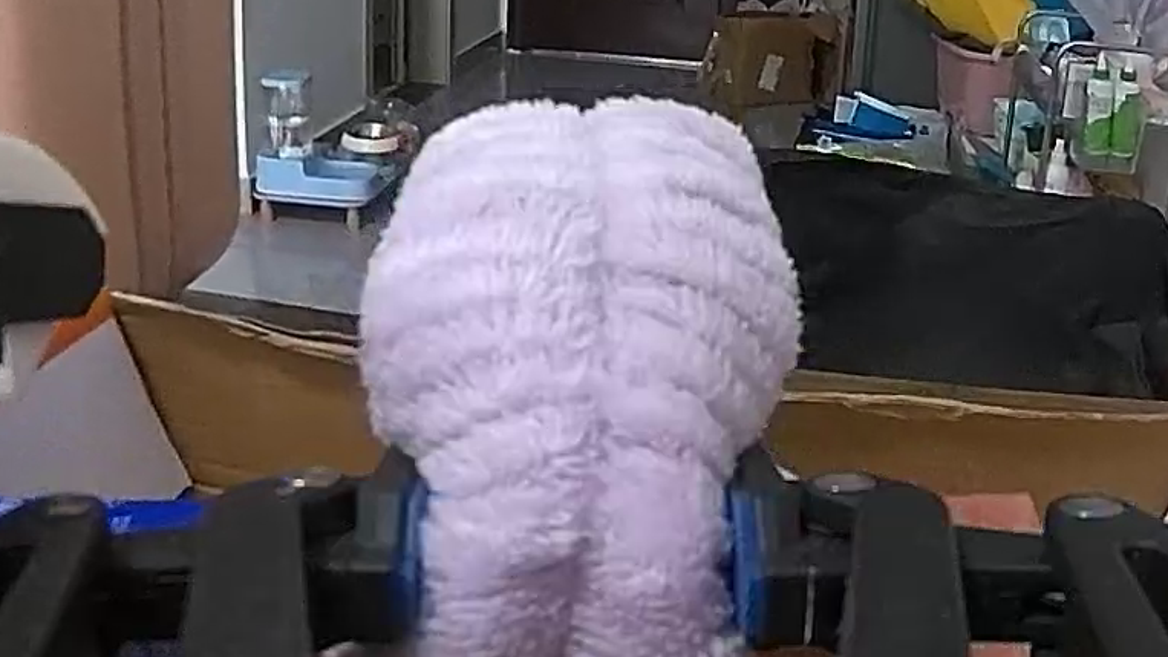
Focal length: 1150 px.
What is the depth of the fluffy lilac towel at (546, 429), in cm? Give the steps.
Actual span: about 3.9 cm
Edges: (371, 410), (740, 451)
Apparent span = sqrt((740 - 371)^2 + (451 - 410)^2) = 371 px
Depth = focal length * actual span / apparent span = 1150 * 3.9 / 371 = 12.1 cm
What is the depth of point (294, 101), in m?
2.849
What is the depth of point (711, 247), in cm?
12.6
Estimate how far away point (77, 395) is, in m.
0.293
